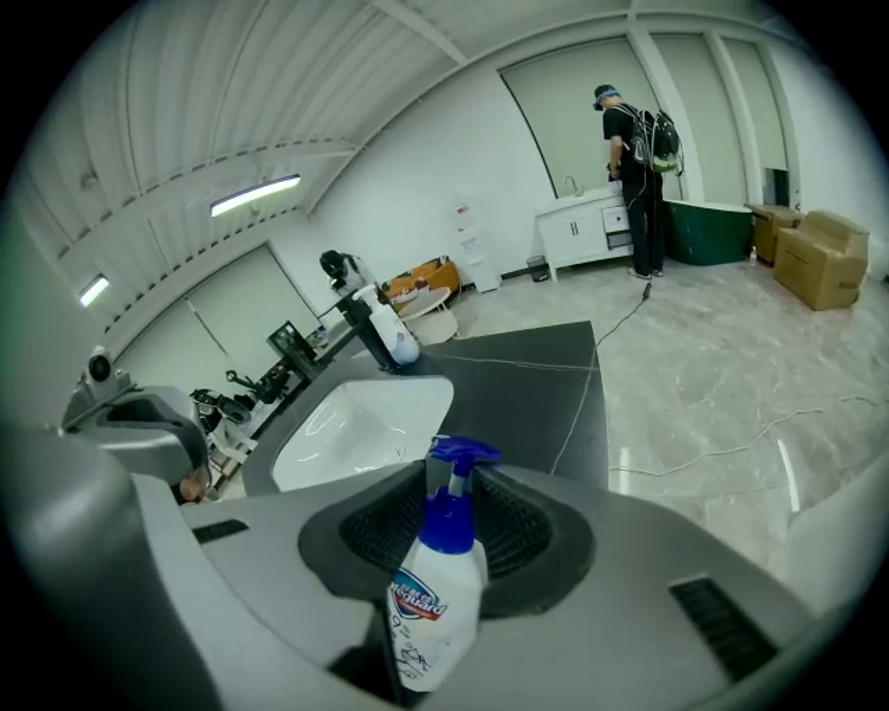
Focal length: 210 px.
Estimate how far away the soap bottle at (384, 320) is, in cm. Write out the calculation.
Physical span ≈ 17.2 cm
Edges: (363, 288), (413, 362)
Span in pixels = √((413 - 363)² + (362 - 288)²) = 89 px
Depth = focal length × physical span / span in pixels = 210 × 17.2 / 89 = 40.6 cm
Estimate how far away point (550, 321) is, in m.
1.632
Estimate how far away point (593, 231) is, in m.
1.608
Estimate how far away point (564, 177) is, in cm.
175.4
